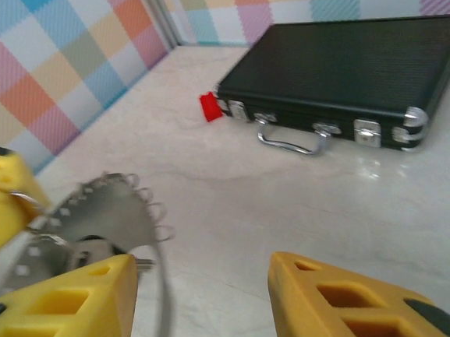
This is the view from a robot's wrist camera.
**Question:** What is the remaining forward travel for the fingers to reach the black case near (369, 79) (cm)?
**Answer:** Approx. 31.3 cm.

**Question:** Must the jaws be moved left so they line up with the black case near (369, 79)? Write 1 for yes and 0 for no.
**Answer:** 0

